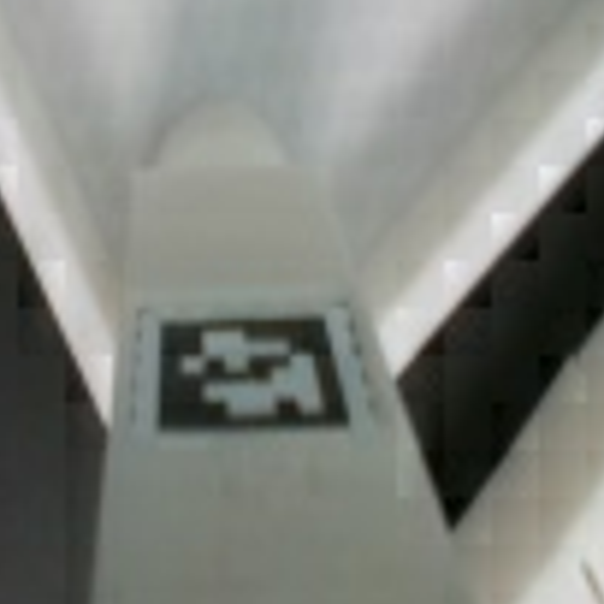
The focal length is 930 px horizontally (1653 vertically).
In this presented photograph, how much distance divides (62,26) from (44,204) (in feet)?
0.09

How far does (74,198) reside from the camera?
17.8 cm

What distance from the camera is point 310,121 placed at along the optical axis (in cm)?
18.9

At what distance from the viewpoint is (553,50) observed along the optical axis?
186 mm

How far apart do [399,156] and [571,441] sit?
0.05 meters

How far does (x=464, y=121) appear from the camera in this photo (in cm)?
19.2

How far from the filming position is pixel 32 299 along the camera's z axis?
0.19m

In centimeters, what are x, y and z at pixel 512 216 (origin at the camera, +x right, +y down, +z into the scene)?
(3.6, -0.8, 16.8)

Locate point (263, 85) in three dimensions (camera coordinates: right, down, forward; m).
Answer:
(-0.008, -0.024, 0.187)

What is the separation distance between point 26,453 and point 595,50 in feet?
0.39

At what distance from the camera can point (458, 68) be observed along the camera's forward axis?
191mm

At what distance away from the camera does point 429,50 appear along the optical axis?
19.0cm

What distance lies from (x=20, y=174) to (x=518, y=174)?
0.284 ft

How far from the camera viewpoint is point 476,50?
0.625 feet

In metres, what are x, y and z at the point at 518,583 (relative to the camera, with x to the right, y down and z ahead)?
(0.041, 0.030, 0.181)

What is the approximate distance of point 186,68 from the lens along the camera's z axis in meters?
0.18
